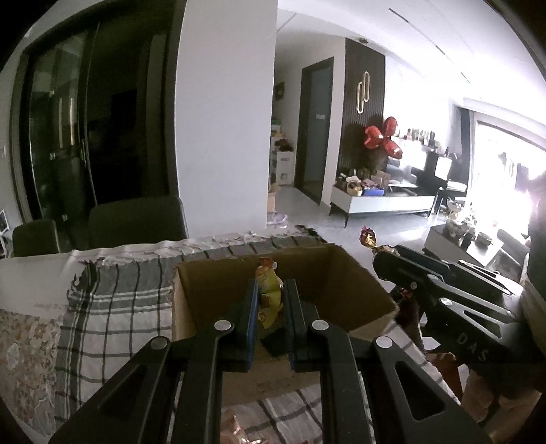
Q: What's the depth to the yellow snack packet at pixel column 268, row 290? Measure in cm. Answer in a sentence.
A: In camera coordinates, the yellow snack packet at pixel column 268, row 290 has a depth of 13cm.
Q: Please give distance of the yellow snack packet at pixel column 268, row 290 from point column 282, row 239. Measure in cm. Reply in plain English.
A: Straight-line distance, the yellow snack packet at pixel column 268, row 290 to point column 282, row 239: 47cm.
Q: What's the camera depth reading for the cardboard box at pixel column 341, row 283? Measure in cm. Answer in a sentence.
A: In camera coordinates, the cardboard box at pixel column 341, row 283 has a depth of 30cm.
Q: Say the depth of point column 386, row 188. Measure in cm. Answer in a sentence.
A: The distance from the camera to point column 386, row 188 is 235cm.
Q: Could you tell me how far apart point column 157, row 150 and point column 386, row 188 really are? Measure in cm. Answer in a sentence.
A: The direct distance between point column 157, row 150 and point column 386, row 188 works out to 252cm.
